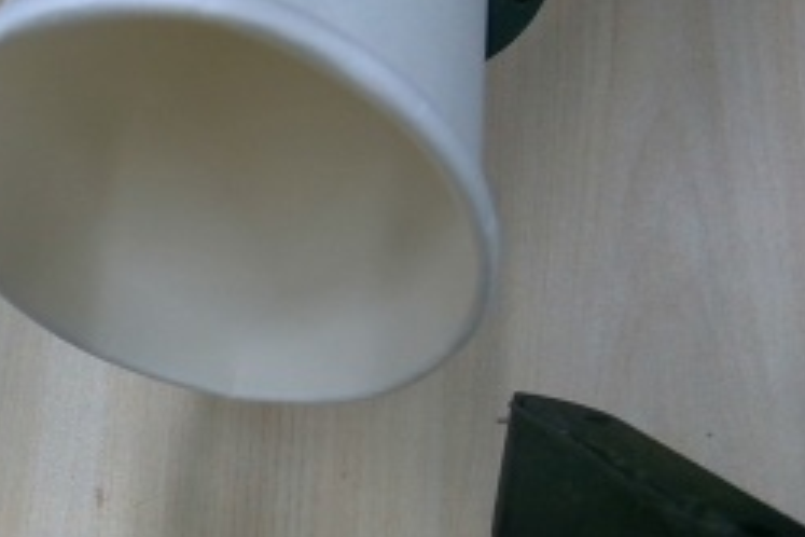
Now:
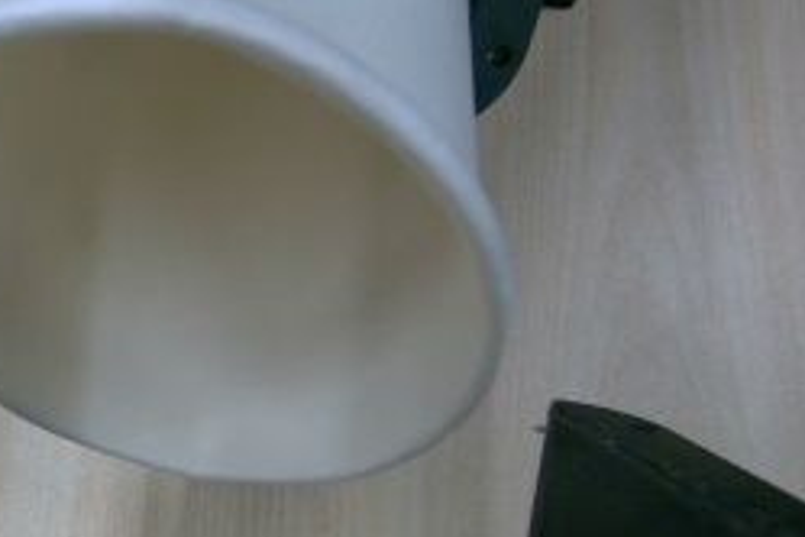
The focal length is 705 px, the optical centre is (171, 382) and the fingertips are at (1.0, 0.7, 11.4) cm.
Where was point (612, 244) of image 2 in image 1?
[633, 195]
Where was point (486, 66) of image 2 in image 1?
[506, 3]
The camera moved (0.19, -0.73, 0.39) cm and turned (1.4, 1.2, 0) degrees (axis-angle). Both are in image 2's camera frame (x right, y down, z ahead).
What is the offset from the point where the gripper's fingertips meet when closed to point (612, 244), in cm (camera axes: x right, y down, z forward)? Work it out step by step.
In image 1: (633, 195)
Lens distortion: small
Without the rotation = (633, 195) rotated by (-1.4, -1.2, 0) degrees = (609, 216)
Shift in y = 216 - 244 = -28 px
Pixels from centre = 216 - 382 = -166 px
Depth = (focal length · move down - pixels from centre · move ahead) / shift = (705 · (-0.73) - (-166) · 0.39) / (-28) = (-514.65 - (-64.74)) / (-28) = -449.91 / (-28) = 16.1 cm
Right of the camera = (x - centre x) · depth / focal length = (612 - 171) · 16.1 / 705 = 10.1 cm
Down from the camera = (y - centre y) · depth / focal length = (244 - 382) · 16.1 / 705 = -3.2 cm
From the fingertips = (right, down, depth) - fingertips = (10.1, -3.2, 16.1) - (1.0, 0.7, 11.4) = (9.1, -3.9, 4.7) cm
Would the fingertips close on that exact spot? no
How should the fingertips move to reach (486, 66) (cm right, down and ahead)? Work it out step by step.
In image 1: (506, 3)
Lens distortion: small
Without the rotation = (506, 3) rotated by (-1.4, -1.2, 0) degrees = (484, 28)
Shift in y = 28 - 66 = -38 px
Pixels from centre = 28 - 382 = -354 px
Depth = (focal length · move down - pixels from centre · move ahead) / shift = (705 · (-0.73) - (-354) · 0.39) / (-38) = (-514.65 - (-138.06)) / (-38) = -376.59 / (-38) = 9.9 cm
Right of the camera = (x - centre x) · depth / focal length = (486 - 171) · 9.9 / 705 = 4.4 cm
Down from the camera = (y - centre y) · depth / focal length = (66 - 382) · 9.9 / 705 = -4.4 cm
From the fingertips = (right, down, depth) - fingertips = (4.4, -4.4, 9.9) - (1.0, 0.7, 11.4) = (3.4, -5.1, -1.5) cm
Would the fingertips close on that exact spot? no
